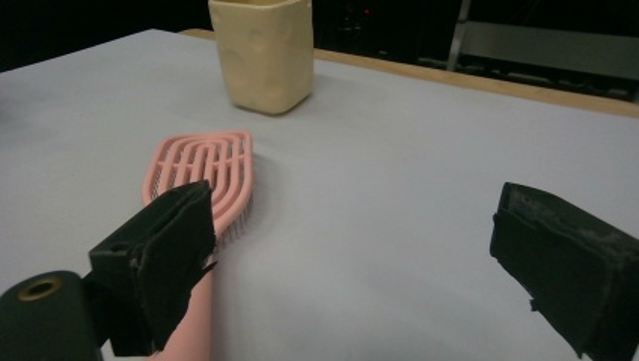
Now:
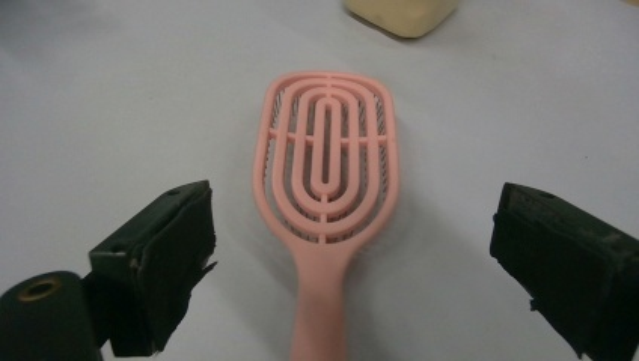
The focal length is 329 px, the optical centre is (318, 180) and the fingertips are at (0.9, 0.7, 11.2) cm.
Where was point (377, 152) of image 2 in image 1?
[237, 165]
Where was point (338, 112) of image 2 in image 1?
[213, 149]
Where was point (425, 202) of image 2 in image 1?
[289, 204]
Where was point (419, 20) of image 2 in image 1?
[280, 98]
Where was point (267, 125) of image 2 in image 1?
[157, 159]
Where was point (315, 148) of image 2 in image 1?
[193, 171]
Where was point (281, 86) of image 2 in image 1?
[170, 141]
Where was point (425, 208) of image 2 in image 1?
[289, 207]
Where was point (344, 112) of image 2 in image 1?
[218, 149]
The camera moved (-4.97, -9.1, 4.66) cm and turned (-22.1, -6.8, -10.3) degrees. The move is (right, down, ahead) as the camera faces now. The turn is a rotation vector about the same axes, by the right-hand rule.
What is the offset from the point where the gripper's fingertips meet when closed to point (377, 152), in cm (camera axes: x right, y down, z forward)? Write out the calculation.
Same point in image 1: (237, 165)
Lens distortion: small
Corrected for the turn = (237, 165) rotated by (22.1, 6.8, 10.3) degrees = (288, 19)
Parallax in y = 19 - 152 = -133 px
Pixels from centre = 19 - 180 = -161 px
Depth = (focal length * move down - pixels from centre * move ahead) / parallax = (329 * (-9.1) - (-161) * 4.66) / (-133) = (-2993.9 - (-750.26)) / (-133) = -2243.64 / (-133) = 16.9 cm
Right of the camera = (x - centre x) * depth / focal length = (377 - 318) * 16.9 / 329 = 3.0 cm
Down from the camera = (y - centre y) * depth / focal length = (152 - 180) * 16.9 / 329 = -1.4 cm
Offset = (right, down, depth) - fingertips = (3.0, -1.4, 16.9) - (0.9, 0.7, 11.2) = (2.1, -2.1, 5.7) cm
If I closed now, would that point be between the fingertips? no
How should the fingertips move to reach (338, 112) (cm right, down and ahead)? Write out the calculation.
Same point in image 1: (213, 149)
Lens distortion: small
Corrected for the turn = (213, 149) rotated by (22.1, 6.8, 10.3) degrees = (264, -5)
Parallax in y = -5 - 112 = -117 px
Pixels from centre = -5 - 180 = -185 px
Depth = (focal length * move down - pixels from centre * move ahead) / parallax = (329 * (-9.1) - (-185) * 4.66) / (-117) = (-2993.9 - (-862.1)) / (-117) = -2131.8 / (-117) = 18.2 cm
Right of the camera = (x - centre x) * depth / focal length = (338 - 318) * 18.2 / 329 = 1.1 cm
Down from the camera = (y - centre y) * depth / focal length = (112 - 180) * 18.2 / 329 = -3.8 cm
Offset = (right, down, depth) - fingertips = (1.1, -3.8, 18.2) - (0.9, 0.7, 11.2) = (0.2, -4.5, 7.0) cm
If I closed now, would that point be between the fingertips? no
